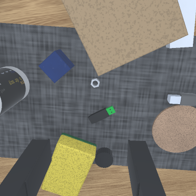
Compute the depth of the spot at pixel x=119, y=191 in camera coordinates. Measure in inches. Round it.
14 inches or so.

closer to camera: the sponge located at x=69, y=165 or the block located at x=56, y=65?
The block is nearer.

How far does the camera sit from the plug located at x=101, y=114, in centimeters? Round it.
Looks like 30 centimeters.

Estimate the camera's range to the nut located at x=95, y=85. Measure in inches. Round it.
It's roughly 11 inches from the lens.

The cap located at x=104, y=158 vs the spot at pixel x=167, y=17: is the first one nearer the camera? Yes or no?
No.

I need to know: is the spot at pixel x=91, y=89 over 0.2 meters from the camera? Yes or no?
Yes.

